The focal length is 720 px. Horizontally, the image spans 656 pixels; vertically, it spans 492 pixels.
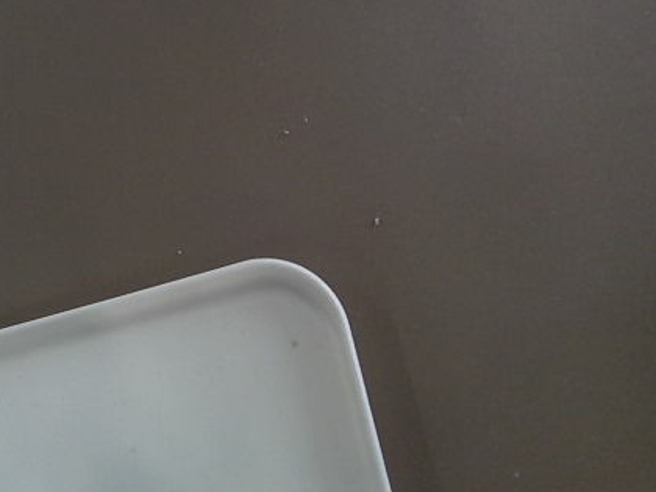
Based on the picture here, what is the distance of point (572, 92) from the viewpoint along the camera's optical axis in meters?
0.290

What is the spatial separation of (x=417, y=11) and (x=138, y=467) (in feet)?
0.729

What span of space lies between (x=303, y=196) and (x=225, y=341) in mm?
69

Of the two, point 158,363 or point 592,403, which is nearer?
point 592,403

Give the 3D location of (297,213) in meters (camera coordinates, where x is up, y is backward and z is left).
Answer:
(0.014, -0.300, 0.013)

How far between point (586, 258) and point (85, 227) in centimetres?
20.8

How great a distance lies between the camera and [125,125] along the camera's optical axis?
0.314 meters

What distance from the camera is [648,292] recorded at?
280 mm

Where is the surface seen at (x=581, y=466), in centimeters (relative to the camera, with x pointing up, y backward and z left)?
(-8.2, -27.7, -9.4)

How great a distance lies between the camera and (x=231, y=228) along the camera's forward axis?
11.94 inches

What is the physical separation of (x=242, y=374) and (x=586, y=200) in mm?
151

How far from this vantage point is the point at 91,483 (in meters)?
0.300

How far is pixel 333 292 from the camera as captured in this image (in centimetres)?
29.5

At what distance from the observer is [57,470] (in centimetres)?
30.3

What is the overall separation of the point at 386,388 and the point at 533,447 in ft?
0.192

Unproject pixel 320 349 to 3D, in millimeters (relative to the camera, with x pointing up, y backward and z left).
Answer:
(-42, -292, 3)

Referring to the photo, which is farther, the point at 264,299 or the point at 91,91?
the point at 91,91

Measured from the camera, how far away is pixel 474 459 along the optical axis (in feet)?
0.926

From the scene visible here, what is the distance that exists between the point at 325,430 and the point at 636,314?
0.411ft

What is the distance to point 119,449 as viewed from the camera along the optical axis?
300 millimetres
